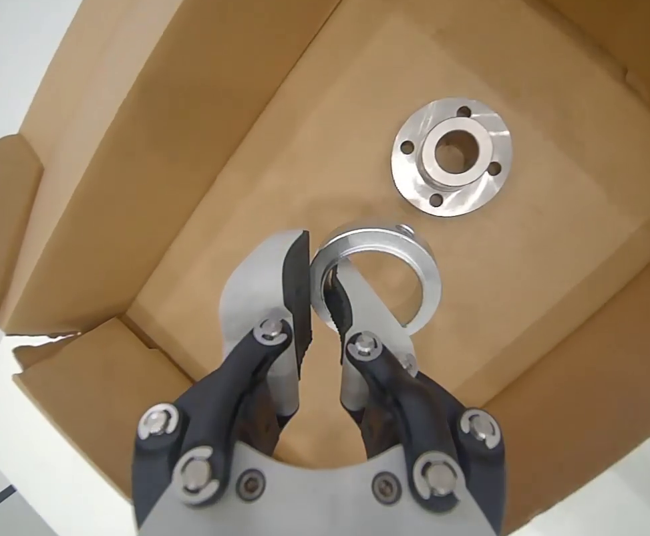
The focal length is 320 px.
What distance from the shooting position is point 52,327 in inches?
7.26

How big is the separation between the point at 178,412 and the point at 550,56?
0.20 m

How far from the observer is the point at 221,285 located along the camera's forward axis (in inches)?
7.84

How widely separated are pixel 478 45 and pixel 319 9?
7.9 centimetres

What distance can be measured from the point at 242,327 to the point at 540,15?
7.42 inches

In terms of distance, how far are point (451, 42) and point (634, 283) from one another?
0.15 metres

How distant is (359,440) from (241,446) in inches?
5.91

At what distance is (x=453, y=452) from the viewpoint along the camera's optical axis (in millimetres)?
66

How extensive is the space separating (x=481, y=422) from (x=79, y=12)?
42.9cm

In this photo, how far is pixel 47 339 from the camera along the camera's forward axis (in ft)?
0.62

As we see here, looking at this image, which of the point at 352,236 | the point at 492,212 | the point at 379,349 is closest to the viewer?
the point at 379,349

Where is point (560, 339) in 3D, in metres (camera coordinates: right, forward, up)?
(0.121, 0.162, -0.037)

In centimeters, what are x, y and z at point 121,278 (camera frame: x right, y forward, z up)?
(-12.7, 19.3, -0.7)

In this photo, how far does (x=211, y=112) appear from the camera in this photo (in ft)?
0.51

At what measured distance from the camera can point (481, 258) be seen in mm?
164

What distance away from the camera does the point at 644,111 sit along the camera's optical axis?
13.6cm

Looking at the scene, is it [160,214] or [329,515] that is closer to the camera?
[329,515]

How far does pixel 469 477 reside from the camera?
0.213 feet

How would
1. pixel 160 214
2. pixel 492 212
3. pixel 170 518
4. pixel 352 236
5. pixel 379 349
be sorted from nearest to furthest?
pixel 170 518
pixel 379 349
pixel 352 236
pixel 492 212
pixel 160 214

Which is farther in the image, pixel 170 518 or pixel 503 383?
pixel 503 383

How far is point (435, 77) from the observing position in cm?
15.4

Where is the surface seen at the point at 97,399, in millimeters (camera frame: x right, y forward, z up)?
(-130, 176, -76)

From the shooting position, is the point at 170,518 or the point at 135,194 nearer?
the point at 170,518
